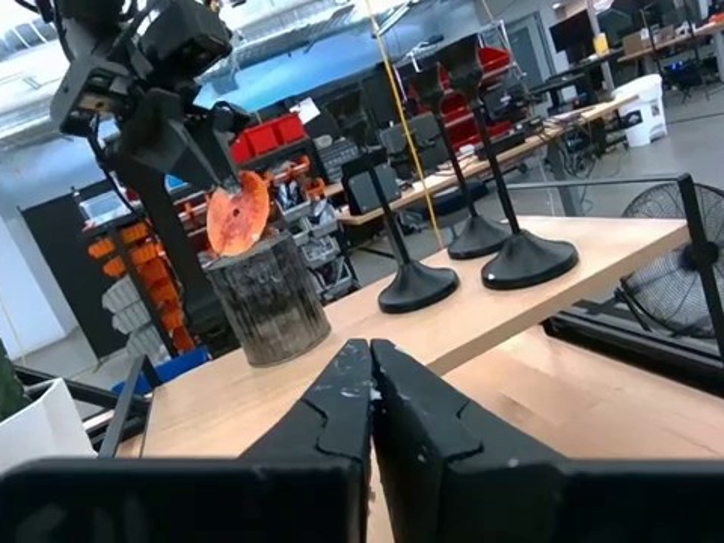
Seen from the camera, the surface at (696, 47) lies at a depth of 501.0 cm.
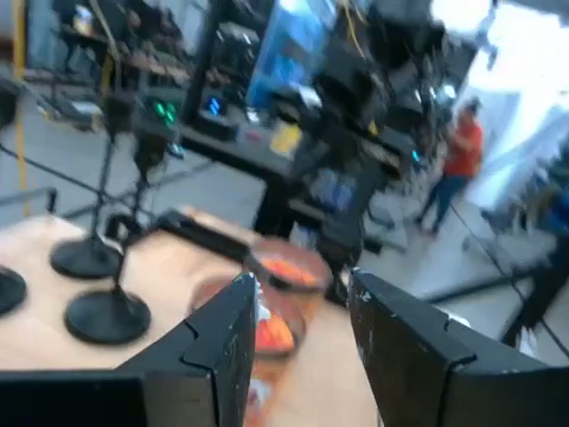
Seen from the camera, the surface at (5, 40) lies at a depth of 431.1 cm.
